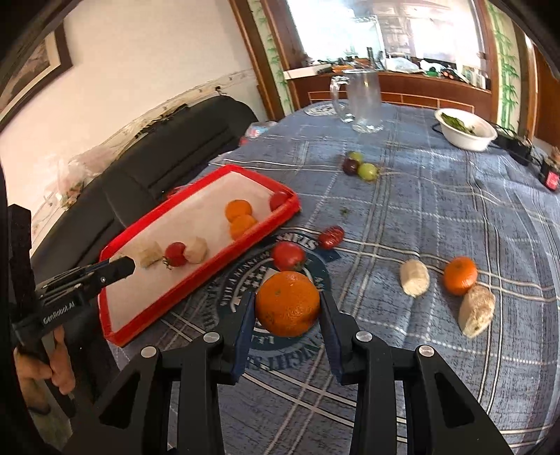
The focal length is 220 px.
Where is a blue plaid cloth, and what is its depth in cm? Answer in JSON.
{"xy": [440, 203], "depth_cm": 22.6}
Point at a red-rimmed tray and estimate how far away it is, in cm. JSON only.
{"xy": [133, 302], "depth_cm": 22.6}
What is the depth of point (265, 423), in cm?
12.3
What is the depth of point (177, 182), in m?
0.95
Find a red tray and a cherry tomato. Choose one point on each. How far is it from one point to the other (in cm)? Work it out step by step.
Red tray: pixel (121, 335), depth: about 16.9 cm
Cherry tomato: pixel (288, 256), depth: about 20.8 cm
Gap in the image plane: about 20.4 cm
Depth gap = 20.8 - 16.9 = 3.9 cm
Total distance = sqrt(gap in the image plane^2 + depth gap^2) = sqrt(20.4^2 + 3.9^2) = 20.8 cm
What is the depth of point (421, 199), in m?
0.24
